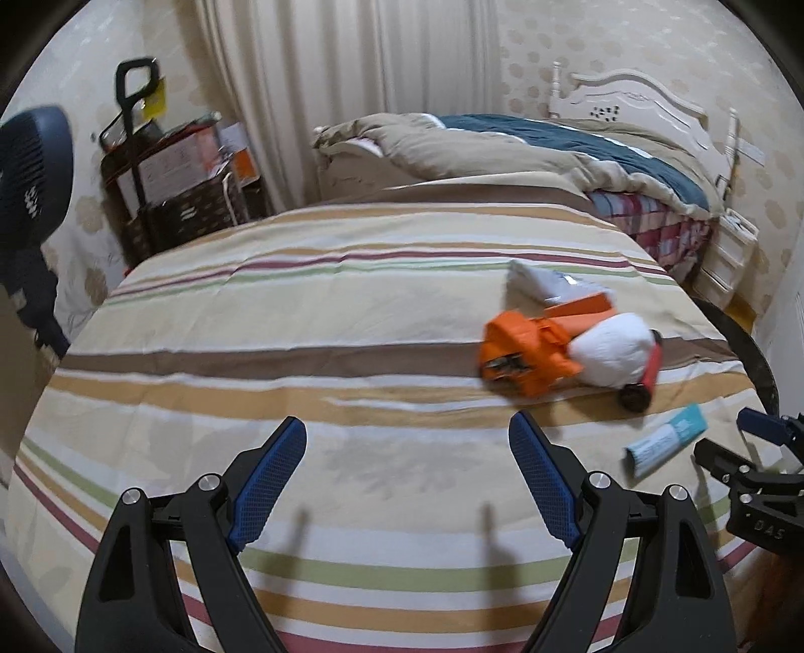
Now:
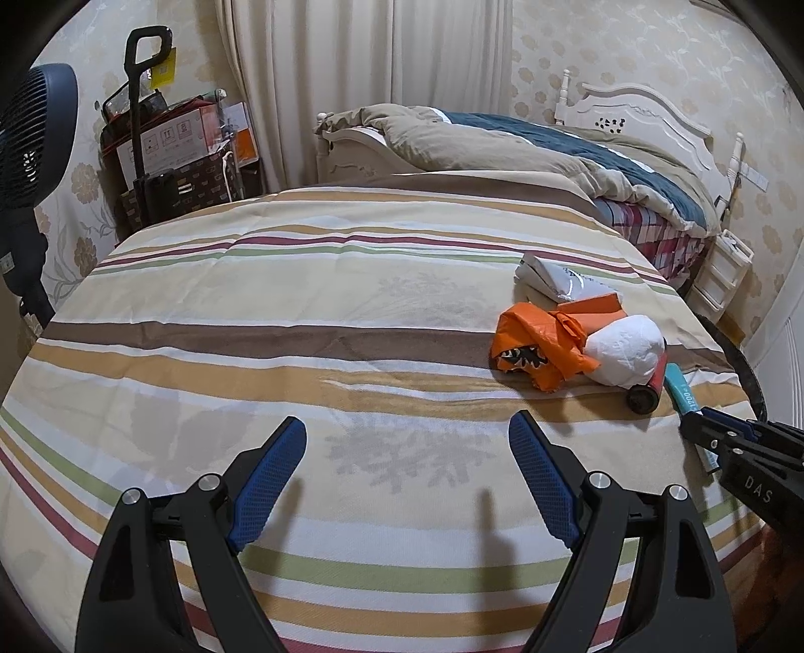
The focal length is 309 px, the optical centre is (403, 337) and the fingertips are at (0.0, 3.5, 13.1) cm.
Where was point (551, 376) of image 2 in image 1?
[537, 383]
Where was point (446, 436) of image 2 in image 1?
[434, 445]
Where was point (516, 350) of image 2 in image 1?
[502, 358]
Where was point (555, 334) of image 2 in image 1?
[537, 341]
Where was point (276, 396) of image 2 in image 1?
[278, 414]
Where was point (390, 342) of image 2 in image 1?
[381, 358]
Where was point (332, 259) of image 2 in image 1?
[327, 280]
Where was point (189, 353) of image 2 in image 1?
[200, 378]
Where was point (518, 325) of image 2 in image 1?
[503, 334]
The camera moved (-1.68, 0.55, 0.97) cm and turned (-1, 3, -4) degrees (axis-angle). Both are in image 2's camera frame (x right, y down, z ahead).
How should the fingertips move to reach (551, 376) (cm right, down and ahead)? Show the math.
Same point in image 1: (537, 383)
Lens distortion: too large to triangulate
Depth by eye ≈ 15.2 cm
Right of the camera ≈ 8.0 cm
Down from the camera ≈ 2.1 cm
From the fingertips = (right, down, depth) - fingertips = (8.0, 2.1, 15.2) - (0.0, 3.5, 13.1) = (8.0, -1.4, 2.1) cm
Between the fingers? no
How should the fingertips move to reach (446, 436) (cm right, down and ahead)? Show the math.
Same point in image 1: (434, 445)
Lens distortion: small
Without the rotation = (434, 445) rotated by (1, -3, 4) degrees = (410, 440)
Shift in x = 410 - 446 = -36 px
Pixels from centre = 410 - 403 = 7 px
Depth = (focal length * move right - pixels from centre * move ahead) / shift = (309 * (-1.68) - 7 * 0.97) / (-36) = (-519.12 - 6.79) / (-36) = -525.91 / (-36) = 14.6 cm
Right of the camera ≈ 2.1 cm
Down from the camera ≈ 4.9 cm
From the fingertips = (right, down, depth) - fingertips = (2.1, 4.9, 14.6) - (0.0, 3.5, 13.1) = (2.1, 1.4, 1.5) cm
Between the fingers? maybe
